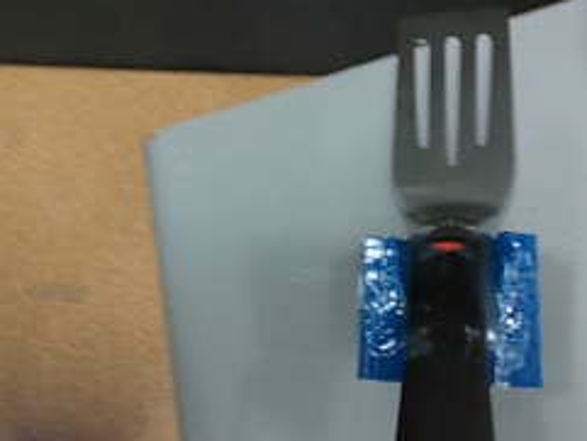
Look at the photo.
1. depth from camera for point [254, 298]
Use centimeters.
Its depth is about 26.9 cm.
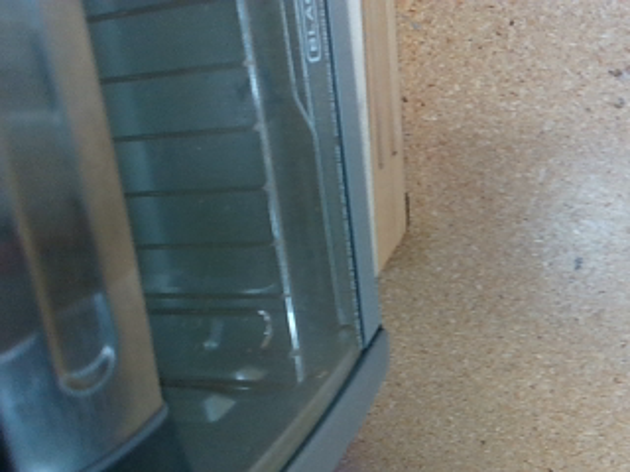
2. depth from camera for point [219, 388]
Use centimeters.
Its depth is about 21.0 cm.
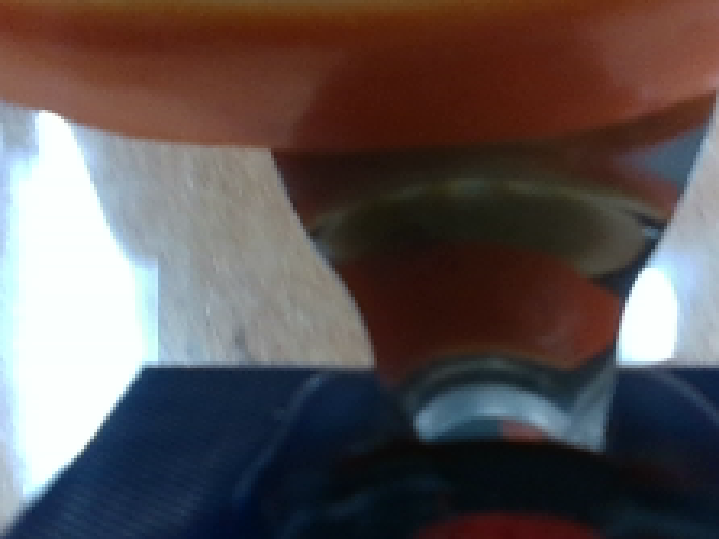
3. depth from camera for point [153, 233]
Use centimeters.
Its depth is about 26.1 cm.
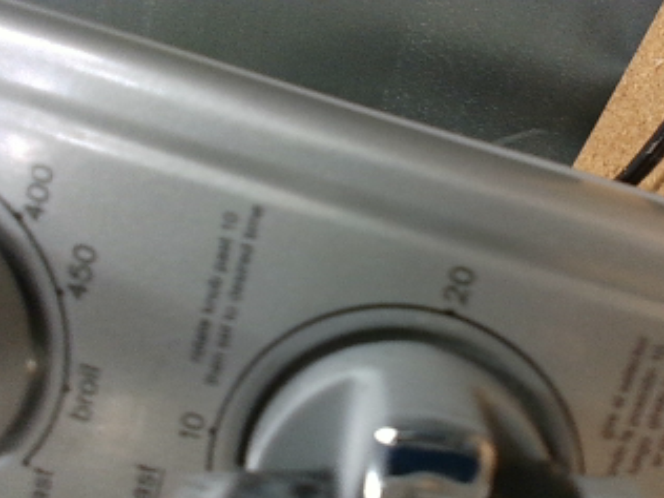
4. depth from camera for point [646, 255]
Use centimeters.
Its depth is about 6.9 cm.
